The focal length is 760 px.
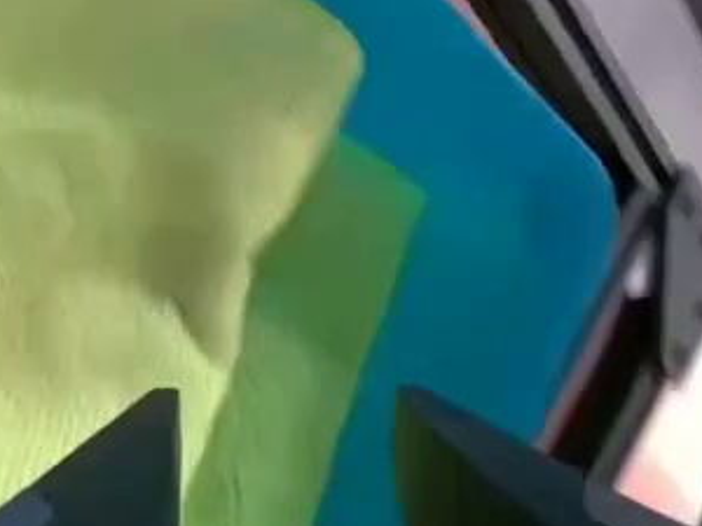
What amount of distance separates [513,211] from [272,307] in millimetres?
71

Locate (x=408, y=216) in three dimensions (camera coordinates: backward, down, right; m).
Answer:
(-0.229, -0.013, 0.015)

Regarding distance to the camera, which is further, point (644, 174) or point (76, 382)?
point (644, 174)

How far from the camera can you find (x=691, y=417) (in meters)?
0.350

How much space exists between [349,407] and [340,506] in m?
0.030

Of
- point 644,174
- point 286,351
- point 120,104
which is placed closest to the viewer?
point 120,104

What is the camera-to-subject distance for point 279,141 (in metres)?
0.191

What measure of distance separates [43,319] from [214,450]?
2.49 inches

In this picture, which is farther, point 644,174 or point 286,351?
point 644,174

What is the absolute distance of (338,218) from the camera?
0.716 ft

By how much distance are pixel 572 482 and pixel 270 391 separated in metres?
0.144

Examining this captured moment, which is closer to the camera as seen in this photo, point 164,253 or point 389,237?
point 164,253

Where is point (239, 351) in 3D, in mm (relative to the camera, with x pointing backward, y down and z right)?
(-207, 24, -31)

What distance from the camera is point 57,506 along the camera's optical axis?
65mm

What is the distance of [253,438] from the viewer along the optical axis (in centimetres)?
21.4

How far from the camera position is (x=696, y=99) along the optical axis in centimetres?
193.9

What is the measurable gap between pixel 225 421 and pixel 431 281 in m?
0.071

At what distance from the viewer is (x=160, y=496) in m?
0.081

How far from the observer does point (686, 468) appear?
0.361 m

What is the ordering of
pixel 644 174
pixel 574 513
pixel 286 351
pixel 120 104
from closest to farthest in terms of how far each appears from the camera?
pixel 574 513, pixel 120 104, pixel 286 351, pixel 644 174

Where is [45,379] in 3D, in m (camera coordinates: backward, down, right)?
(-0.176, 0.029, -0.075)

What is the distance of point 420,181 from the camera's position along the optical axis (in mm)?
226

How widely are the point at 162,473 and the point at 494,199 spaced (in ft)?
0.512
